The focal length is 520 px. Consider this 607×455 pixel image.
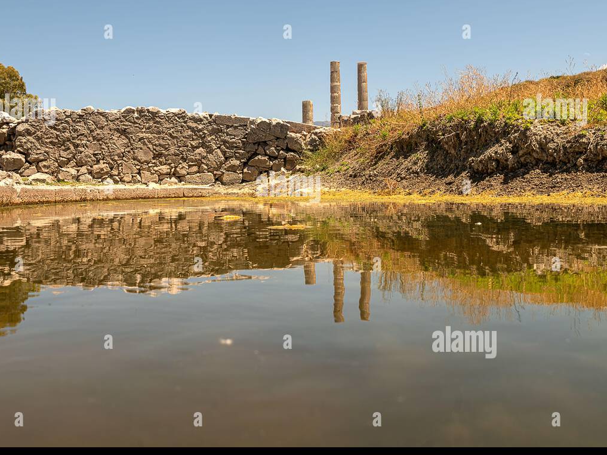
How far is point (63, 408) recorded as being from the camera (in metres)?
1.62

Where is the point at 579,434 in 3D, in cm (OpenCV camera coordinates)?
(77, 58, 148)

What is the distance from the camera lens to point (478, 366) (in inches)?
77.0

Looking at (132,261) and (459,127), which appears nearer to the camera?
(132,261)

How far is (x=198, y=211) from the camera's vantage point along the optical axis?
378 inches

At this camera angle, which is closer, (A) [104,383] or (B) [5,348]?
(A) [104,383]

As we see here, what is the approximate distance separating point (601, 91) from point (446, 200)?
5526 millimetres

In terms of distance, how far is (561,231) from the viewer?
5.78m

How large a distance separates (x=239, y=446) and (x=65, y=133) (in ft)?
57.7

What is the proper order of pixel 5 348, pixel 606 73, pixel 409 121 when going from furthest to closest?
pixel 606 73
pixel 409 121
pixel 5 348

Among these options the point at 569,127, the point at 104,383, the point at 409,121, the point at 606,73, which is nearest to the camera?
the point at 104,383

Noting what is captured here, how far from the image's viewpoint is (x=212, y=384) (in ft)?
5.87

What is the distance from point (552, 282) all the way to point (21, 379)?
2948mm

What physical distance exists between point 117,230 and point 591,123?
10.3 meters

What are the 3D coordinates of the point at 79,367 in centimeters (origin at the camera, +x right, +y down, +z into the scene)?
(-85, 53, 196)

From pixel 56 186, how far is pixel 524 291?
572 inches

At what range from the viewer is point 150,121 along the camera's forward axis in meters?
17.4

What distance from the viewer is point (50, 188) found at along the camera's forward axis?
1258 centimetres

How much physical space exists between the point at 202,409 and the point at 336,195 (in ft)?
39.1

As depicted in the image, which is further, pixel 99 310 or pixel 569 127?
pixel 569 127

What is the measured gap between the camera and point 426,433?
4.87ft

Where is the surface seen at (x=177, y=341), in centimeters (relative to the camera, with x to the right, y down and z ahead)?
(-54, 49, 224)

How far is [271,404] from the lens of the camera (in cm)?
165
